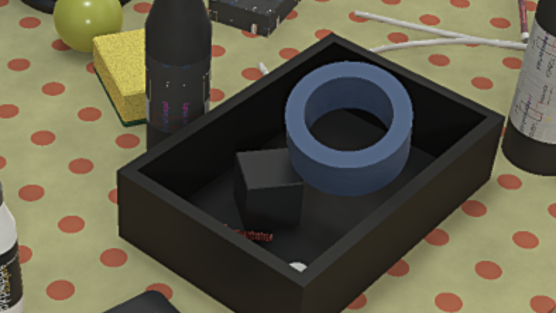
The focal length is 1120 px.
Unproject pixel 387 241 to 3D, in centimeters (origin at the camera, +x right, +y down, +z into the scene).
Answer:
(9.2, 7.2, 94.0)

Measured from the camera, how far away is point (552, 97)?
1.036 meters

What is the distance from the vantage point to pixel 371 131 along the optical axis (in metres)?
1.122

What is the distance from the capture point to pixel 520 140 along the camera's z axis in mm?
1081

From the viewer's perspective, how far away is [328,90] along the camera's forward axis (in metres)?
0.986

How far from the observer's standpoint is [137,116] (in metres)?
1.101

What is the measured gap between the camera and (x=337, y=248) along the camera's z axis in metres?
0.880

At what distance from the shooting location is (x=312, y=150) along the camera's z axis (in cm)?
93.9

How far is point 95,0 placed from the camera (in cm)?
116.3

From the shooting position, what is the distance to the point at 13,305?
0.888m
